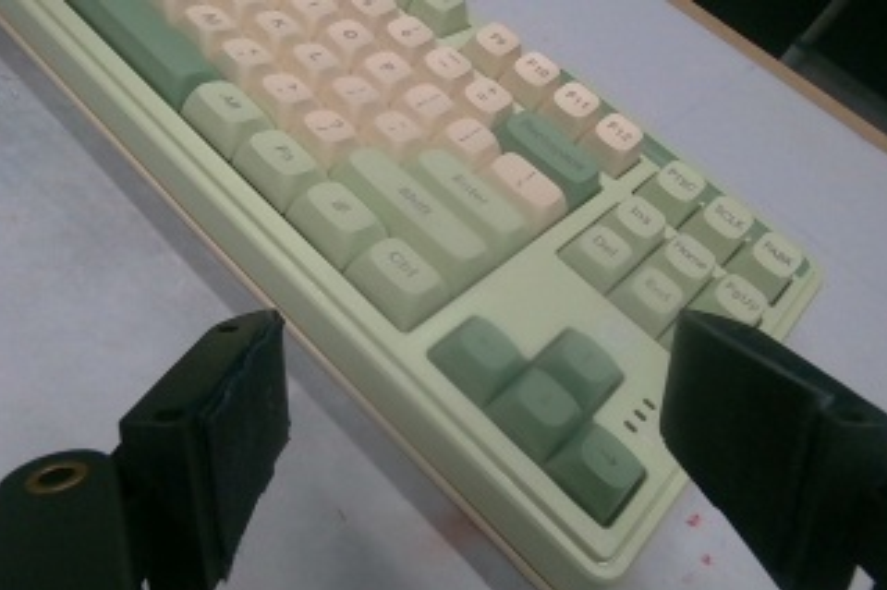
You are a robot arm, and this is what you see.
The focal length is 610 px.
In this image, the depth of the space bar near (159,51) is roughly 0.17 m.
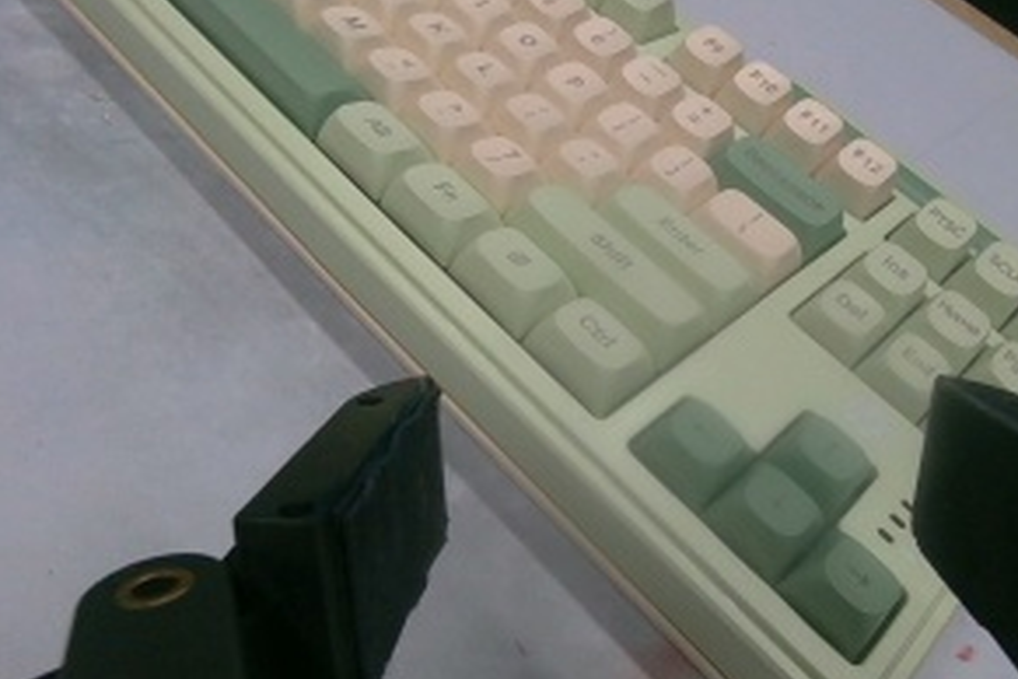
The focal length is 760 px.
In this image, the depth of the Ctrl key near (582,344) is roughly 0.15 m.
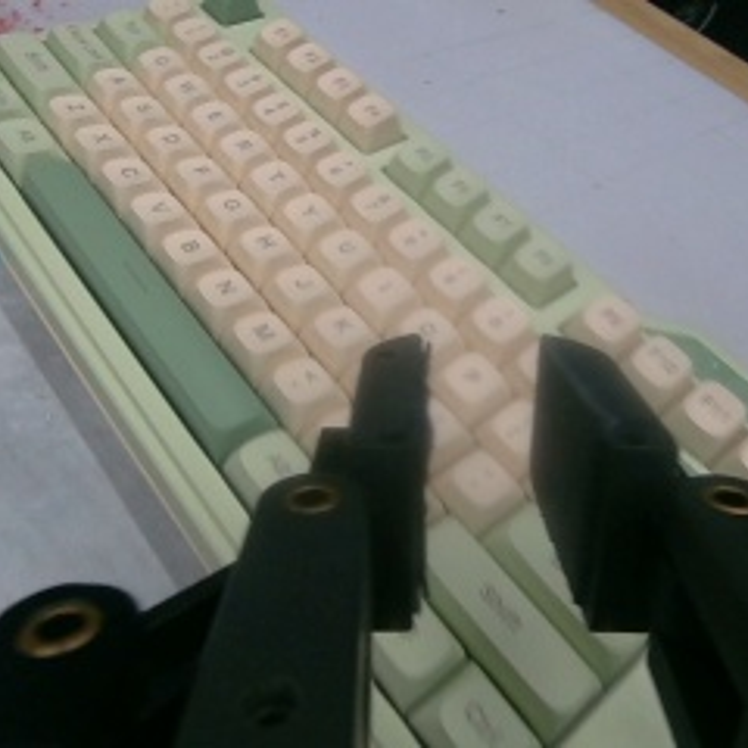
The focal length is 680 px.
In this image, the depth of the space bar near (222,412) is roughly 0.16 m.
